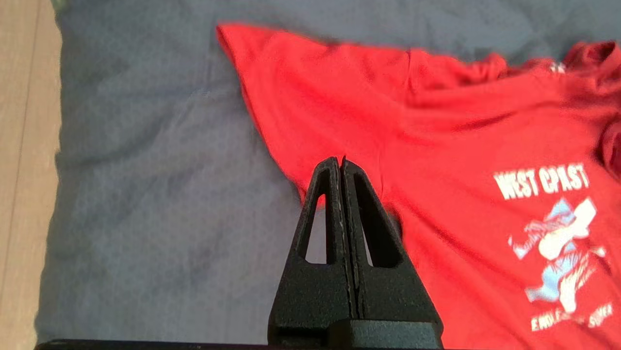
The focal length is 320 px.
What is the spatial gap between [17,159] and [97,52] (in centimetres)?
66.9

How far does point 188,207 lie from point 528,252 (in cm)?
32.8

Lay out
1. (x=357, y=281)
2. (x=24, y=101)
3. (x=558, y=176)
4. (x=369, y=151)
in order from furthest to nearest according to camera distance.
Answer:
(x=24, y=101) → (x=558, y=176) → (x=369, y=151) → (x=357, y=281)

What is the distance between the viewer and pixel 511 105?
0.996 ft

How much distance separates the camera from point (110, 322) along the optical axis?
0.21 meters

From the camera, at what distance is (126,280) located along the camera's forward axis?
0.21 meters

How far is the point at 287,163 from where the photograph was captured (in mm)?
239

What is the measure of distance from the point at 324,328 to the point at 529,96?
34.3 cm

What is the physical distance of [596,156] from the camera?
36.1 centimetres

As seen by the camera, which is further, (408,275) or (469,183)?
(469,183)

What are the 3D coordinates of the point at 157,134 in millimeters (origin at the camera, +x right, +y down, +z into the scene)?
(-105, -31, 220)

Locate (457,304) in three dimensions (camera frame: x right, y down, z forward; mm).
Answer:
(135, 114, 284)

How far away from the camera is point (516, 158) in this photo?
0.32 metres

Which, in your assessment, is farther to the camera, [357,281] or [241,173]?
[241,173]

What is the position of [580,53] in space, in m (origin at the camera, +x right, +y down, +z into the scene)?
(0.307, -0.142, 0.353)

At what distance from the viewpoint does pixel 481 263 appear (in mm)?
300

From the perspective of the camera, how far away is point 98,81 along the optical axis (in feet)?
0.73

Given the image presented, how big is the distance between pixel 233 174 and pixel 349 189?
0.14m

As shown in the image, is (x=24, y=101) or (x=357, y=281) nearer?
(x=357, y=281)

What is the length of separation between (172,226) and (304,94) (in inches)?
5.36

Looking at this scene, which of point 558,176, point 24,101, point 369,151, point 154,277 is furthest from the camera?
point 24,101

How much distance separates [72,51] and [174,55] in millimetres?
78

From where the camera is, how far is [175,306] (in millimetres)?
215
